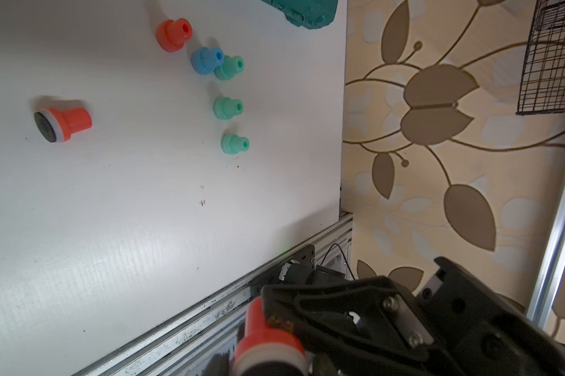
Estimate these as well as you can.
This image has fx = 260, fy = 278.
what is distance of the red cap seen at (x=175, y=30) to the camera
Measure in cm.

26.3 centimeters.

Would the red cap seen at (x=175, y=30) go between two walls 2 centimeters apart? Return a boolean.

False

